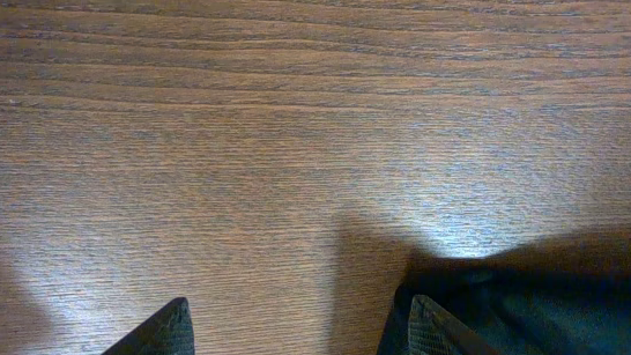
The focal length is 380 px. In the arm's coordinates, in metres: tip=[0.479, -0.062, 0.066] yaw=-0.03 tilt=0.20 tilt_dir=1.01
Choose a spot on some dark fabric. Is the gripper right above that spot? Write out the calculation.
Dark fabric: at (581, 331)
Where the gripper would land: (284, 212)
Offset right in the image ≈ 0.154 m
Offset up in the image ≈ -0.067 m
Image right, in the arm's axes = (cos(yaw), sin(yaw)) = (cos(-0.03), sin(-0.03)) = (1.000, -0.030)
Image up, in the arm's axes = (-sin(yaw), cos(yaw)) = (0.030, 1.000)
Move = offset right × image right + offset up × image up = 0.154 × (1.000, -0.030) + (-0.067) × (0.030, 1.000) = (0.152, -0.072) m
Goal = tip + move = (0.479, -0.062) + (0.152, -0.072) = (0.631, -0.134) m
Length of the move = √(0.152² + (-0.072)²) = 0.168 m
Lined up (within 0.02 m)? 0.168 ≥ 0.02, so no
